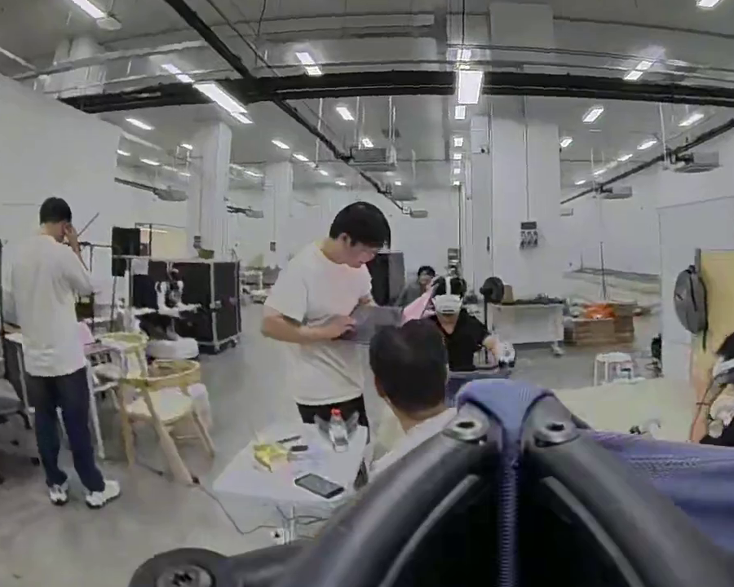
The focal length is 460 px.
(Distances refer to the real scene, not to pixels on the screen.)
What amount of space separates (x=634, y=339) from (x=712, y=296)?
3713 mm

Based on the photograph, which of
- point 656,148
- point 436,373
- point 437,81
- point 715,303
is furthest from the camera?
point 656,148

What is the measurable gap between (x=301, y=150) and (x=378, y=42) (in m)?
2.70

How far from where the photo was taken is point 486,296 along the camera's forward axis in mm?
5452

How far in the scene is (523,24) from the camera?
5821 millimetres

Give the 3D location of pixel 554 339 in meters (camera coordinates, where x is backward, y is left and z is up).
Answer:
(-6.093, -2.551, -0.706)

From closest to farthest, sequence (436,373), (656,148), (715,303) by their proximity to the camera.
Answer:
(436,373)
(715,303)
(656,148)

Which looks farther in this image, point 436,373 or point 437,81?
point 437,81

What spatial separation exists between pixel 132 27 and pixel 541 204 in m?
7.34

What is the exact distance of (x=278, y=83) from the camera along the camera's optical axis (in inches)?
233.59

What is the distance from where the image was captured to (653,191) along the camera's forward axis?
6.86 metres

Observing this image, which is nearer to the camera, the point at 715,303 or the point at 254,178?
the point at 715,303

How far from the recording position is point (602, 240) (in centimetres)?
674.8

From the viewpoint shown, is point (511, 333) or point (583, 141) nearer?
point (511, 333)

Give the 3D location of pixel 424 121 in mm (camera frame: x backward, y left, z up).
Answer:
(-7321, -878, 2850)

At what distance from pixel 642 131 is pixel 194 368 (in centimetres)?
771.5

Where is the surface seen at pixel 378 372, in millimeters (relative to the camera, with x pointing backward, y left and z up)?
(-1139, -21, -191)

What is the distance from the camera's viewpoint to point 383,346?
44.23 inches

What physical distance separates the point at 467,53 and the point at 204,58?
4.11 m

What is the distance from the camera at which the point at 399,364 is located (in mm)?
1094

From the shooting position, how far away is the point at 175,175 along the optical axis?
7.94 meters

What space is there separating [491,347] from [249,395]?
8.837ft

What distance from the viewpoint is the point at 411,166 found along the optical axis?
7.53 m
